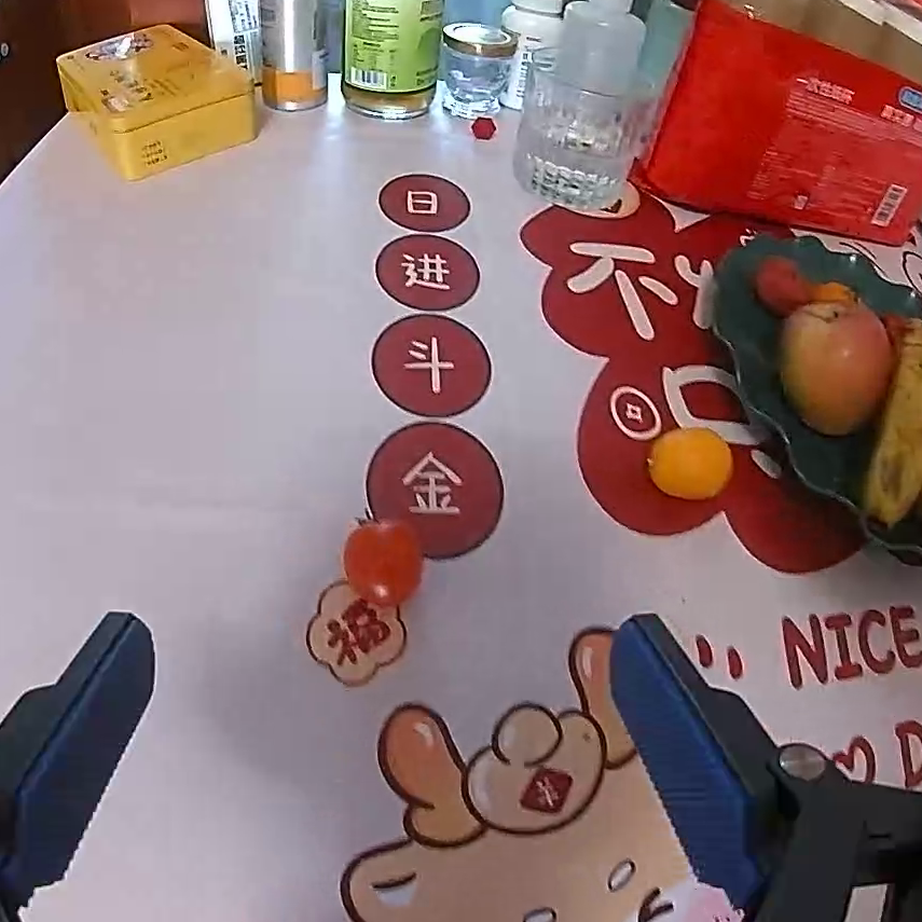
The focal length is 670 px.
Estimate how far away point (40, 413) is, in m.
0.279
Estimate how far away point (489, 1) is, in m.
0.447
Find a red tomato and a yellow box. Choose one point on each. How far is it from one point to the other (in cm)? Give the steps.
Red tomato: at (380, 555), depth: about 22.2 cm
Yellow box: at (159, 98), depth: about 36.8 cm
Offset in the image plane: about 29.6 cm
Depth offset = 36.8 - 22.2 = 14.6 cm
Distance = sqrt(offset in the image plane^2 + depth offset^2) = sqrt(29.6^2 + 14.6^2) = 33.0 cm
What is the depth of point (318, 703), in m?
0.213
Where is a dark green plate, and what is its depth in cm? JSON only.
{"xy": [829, 463], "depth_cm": 27.2}
